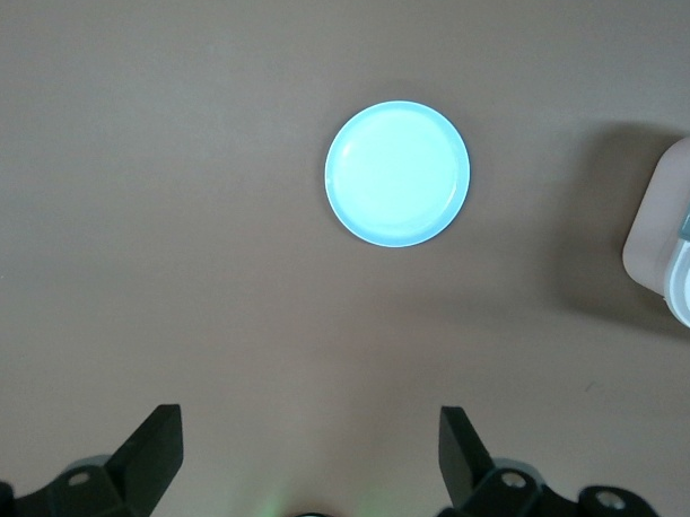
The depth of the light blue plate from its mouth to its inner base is 1.1 cm.
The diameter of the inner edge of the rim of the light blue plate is 17.4 cm.
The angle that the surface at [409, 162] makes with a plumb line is 89 degrees.
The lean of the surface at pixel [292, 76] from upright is 90 degrees.
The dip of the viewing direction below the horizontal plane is 78 degrees.
